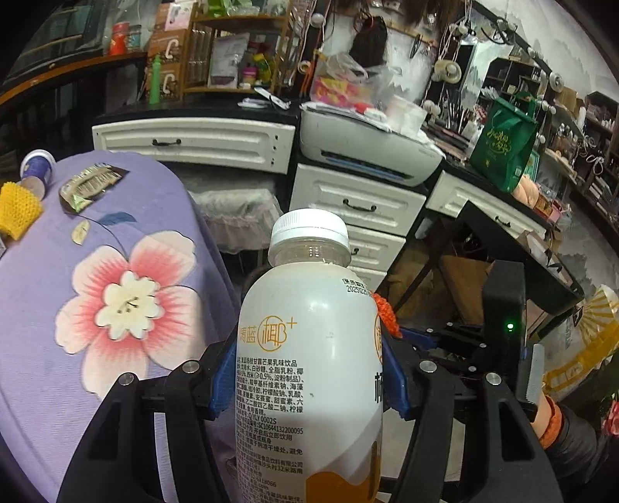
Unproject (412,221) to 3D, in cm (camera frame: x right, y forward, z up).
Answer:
(35.3, 75.8, 13.0)

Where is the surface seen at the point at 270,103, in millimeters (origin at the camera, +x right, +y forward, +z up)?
(-121, 596, 471)

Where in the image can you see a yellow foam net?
(17, 209)

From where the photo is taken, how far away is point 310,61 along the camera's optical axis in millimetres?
657

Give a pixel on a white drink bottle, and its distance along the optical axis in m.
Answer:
(310, 348), 0.076 m

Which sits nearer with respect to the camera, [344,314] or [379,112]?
[344,314]

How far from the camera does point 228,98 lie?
25.26 inches

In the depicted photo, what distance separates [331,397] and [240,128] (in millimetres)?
661

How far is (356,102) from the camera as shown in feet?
1.838

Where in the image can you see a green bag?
[503,143]

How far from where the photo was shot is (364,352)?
81 millimetres

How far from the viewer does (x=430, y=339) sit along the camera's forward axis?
207 millimetres

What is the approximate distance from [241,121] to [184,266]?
0.532 meters

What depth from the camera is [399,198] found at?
2.290 ft

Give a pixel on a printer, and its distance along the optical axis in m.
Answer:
(368, 151), 0.567 m

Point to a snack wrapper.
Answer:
(89, 186)

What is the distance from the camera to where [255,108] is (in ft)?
1.832

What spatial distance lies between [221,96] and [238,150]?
282mm

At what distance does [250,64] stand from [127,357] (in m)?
0.929

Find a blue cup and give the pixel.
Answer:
(37, 170)

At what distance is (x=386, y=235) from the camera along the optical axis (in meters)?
0.798

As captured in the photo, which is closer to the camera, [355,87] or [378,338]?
[378,338]

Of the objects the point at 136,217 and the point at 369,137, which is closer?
the point at 136,217
